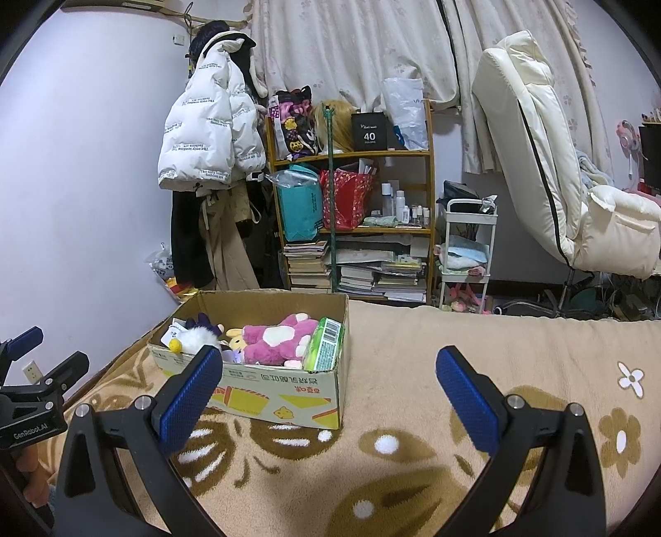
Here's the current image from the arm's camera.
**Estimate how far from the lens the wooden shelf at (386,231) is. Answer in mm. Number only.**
1045

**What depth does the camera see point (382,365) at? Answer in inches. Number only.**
14.5

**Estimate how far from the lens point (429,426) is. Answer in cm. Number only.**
25.5

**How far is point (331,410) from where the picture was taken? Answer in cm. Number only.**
24.8

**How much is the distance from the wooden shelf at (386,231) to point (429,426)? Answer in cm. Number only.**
88.0

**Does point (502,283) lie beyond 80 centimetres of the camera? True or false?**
true

